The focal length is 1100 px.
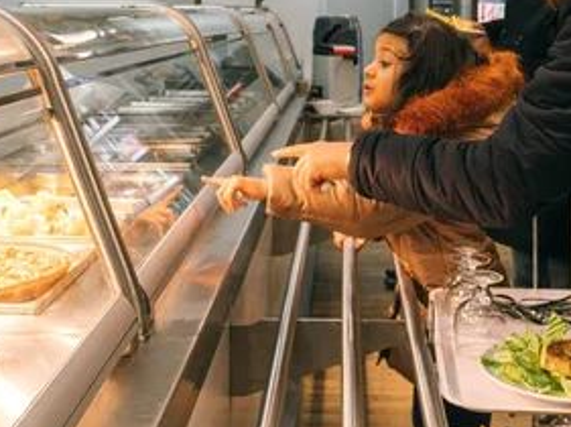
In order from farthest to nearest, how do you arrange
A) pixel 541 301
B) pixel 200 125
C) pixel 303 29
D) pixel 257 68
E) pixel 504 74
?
pixel 303 29
pixel 257 68
pixel 200 125
pixel 504 74
pixel 541 301

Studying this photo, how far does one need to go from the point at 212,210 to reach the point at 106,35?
57cm

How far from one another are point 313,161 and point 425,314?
0.81 m

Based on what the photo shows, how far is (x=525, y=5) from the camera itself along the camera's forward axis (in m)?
3.37

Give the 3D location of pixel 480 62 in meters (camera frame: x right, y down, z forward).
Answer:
(0.51, -0.39, 2.85)

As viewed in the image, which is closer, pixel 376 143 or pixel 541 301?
pixel 376 143

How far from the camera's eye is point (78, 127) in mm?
2019

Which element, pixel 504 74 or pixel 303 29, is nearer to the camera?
pixel 504 74

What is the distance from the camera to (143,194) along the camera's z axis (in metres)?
2.64

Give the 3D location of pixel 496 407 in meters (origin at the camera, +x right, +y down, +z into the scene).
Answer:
(0.32, 0.29, 1.69)

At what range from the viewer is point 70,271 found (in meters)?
2.02

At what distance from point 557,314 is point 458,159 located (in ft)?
1.96

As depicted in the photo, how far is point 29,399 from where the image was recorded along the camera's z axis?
1462mm

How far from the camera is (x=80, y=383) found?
156cm

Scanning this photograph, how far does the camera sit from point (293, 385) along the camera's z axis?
4054 millimetres

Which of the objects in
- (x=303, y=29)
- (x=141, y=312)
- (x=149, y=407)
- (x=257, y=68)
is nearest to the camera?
(x=149, y=407)

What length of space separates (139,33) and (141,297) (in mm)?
1150

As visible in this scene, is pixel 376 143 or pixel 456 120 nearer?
pixel 376 143

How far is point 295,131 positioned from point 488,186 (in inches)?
130

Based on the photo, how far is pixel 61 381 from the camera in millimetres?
1522

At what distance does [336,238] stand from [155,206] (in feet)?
1.62

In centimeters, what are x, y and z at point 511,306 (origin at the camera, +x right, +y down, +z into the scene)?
(44, 18, 216)

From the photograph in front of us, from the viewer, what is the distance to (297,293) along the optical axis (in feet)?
8.23
